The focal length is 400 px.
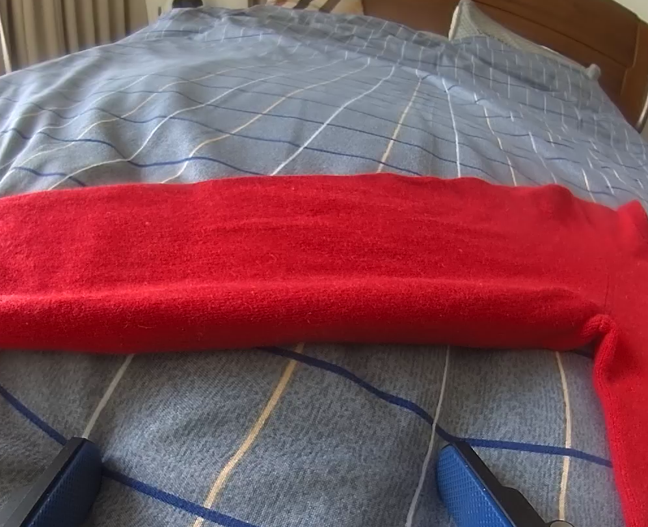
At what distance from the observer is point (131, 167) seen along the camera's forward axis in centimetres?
19.9

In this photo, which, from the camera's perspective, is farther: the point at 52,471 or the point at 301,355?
the point at 301,355

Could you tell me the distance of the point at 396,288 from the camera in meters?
0.123

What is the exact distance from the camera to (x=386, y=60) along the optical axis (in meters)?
0.778

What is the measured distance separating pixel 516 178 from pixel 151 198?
254mm

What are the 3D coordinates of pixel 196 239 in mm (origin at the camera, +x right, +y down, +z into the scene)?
(-46, -10, 143)

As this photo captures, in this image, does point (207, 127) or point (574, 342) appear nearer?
point (574, 342)

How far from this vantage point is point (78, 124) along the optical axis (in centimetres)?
24.4

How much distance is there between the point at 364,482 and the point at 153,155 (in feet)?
0.668

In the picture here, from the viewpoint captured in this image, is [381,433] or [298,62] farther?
[298,62]

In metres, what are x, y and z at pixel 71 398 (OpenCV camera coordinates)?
(-0.068, 0.035, 0.089)

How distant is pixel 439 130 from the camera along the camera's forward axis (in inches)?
13.13

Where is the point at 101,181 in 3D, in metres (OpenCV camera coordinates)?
(-0.109, -0.045, 0.179)

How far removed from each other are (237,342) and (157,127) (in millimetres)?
197

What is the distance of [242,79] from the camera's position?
14.80 inches

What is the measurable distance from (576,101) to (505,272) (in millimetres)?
1235

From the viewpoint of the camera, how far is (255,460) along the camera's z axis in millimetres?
82

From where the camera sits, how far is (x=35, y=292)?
4.40 inches

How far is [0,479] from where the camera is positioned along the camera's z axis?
0.064 metres

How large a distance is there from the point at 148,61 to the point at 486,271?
1.740ft

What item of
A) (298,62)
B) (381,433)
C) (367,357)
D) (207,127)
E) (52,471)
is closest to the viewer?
(52,471)

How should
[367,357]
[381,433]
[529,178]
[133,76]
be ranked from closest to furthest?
[381,433], [367,357], [529,178], [133,76]

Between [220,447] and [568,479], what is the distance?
0.098 meters
